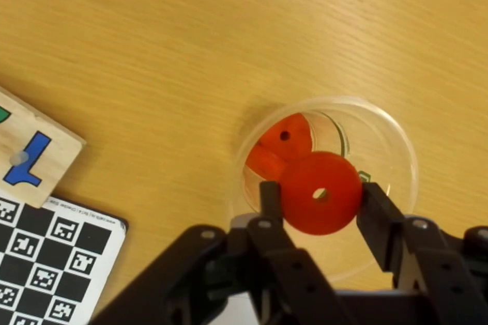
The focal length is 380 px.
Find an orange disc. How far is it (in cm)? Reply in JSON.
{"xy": [319, 213], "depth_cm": 16.1}
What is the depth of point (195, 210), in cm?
28.4
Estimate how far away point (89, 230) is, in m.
0.27
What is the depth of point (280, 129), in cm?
23.7
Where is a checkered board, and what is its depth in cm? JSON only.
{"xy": [16, 260], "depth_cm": 26.3}
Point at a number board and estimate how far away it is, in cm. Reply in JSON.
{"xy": [2, 129], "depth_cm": 23.4}
